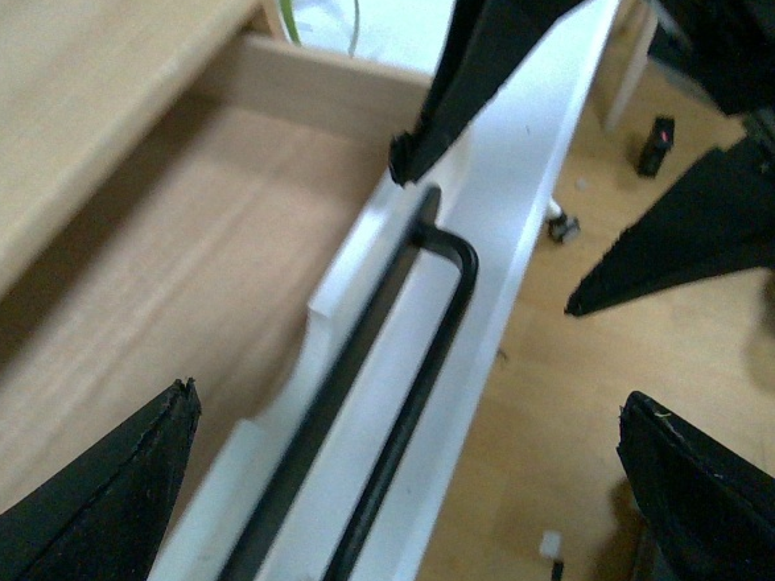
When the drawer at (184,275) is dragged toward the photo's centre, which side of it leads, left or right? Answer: Right
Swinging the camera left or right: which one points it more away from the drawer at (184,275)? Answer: Right
